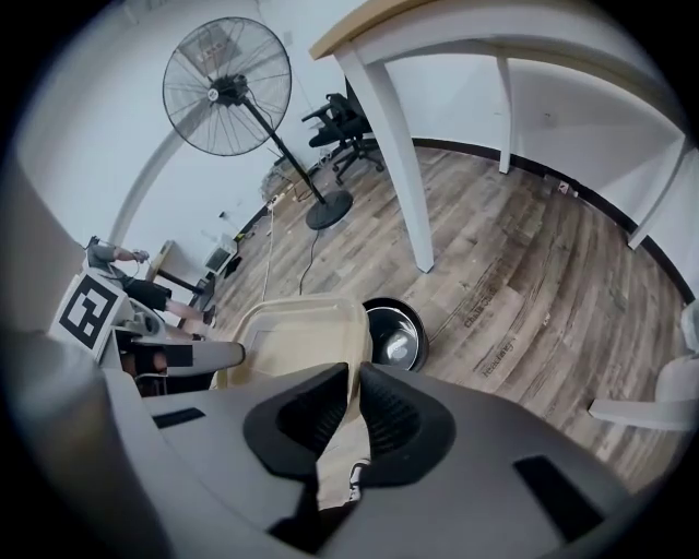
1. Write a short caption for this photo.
Gripper's view of a wood-floored workroom
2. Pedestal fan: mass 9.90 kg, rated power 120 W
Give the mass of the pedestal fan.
9.90 kg
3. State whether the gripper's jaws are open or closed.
Nearly closed
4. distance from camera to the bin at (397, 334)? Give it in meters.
0.64 metres
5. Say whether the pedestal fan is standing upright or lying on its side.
Standing upright
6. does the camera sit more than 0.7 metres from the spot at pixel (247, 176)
yes
